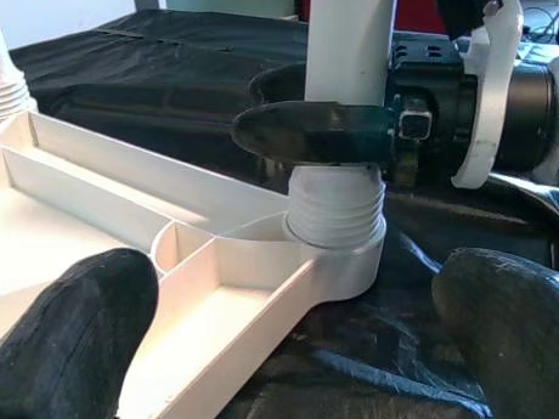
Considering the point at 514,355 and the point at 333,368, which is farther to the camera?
the point at 333,368

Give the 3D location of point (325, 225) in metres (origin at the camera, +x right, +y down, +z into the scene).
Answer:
(0.022, 0.008, 0.241)

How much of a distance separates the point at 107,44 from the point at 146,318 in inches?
27.48

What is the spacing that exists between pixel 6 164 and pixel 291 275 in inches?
8.90

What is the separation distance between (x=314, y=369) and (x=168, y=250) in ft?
0.326

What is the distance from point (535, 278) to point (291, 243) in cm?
17.3

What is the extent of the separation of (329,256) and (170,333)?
84 mm

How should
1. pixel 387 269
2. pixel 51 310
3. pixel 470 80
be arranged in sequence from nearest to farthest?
pixel 51 310
pixel 470 80
pixel 387 269

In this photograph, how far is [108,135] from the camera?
0.441m

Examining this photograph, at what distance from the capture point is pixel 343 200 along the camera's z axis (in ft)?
0.769

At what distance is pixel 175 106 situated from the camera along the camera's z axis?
0.481m

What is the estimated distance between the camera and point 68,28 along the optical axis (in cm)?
81.6

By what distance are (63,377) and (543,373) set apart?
0.218 feet

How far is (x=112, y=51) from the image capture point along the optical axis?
2.177 feet

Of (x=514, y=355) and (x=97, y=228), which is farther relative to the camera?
(x=97, y=228)

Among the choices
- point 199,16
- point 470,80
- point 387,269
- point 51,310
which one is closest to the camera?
point 51,310

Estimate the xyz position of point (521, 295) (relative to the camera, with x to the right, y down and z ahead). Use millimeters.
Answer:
(38, 13, 78)

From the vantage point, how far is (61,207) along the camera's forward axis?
317mm

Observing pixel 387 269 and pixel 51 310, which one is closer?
pixel 51 310

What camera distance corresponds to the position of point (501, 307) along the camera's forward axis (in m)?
0.082

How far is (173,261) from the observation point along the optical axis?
0.262m

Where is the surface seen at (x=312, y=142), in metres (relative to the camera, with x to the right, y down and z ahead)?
(0.014, -0.028, 0.208)

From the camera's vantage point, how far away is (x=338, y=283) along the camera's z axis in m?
0.251
